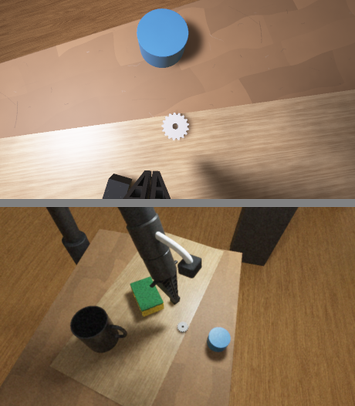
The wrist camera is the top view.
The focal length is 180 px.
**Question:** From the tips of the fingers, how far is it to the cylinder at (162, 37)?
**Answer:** Estimated at 14.8 centimetres.

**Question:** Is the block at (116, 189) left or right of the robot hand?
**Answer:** Hmm, left.

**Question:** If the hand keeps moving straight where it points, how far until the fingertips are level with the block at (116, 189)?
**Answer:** Estimated 4.0 centimetres.

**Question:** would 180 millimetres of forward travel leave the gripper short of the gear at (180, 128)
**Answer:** Nope.

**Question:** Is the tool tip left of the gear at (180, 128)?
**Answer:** Yep.

